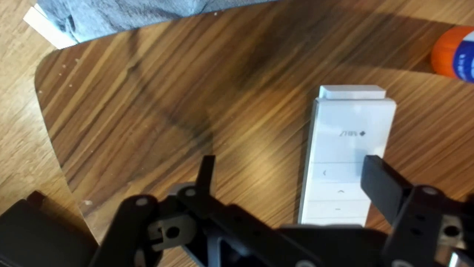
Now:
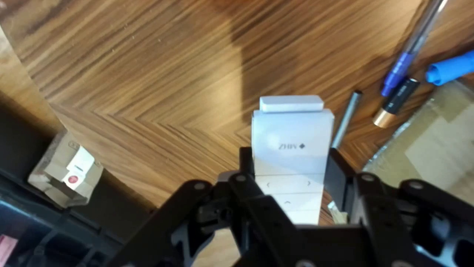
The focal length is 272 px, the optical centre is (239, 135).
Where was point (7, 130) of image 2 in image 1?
[63, 242]
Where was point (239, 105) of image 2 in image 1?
hidden
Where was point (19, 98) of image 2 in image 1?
[73, 208]
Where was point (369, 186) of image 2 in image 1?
on the gripper
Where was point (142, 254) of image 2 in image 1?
on the gripper
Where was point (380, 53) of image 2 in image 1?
out of view
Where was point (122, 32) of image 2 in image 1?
hidden
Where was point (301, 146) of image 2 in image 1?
moved
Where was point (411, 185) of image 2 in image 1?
on the gripper
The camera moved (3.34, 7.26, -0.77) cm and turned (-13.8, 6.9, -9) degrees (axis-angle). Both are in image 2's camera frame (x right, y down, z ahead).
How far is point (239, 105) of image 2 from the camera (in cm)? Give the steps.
Match in image 1: hidden, so can't triangulate
Depth by eye ≈ 24.1 cm
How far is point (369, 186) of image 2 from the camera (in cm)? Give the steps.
Match in image 1: it moves with the camera, so can't triangulate
Depth by eye ≈ 11.8 cm
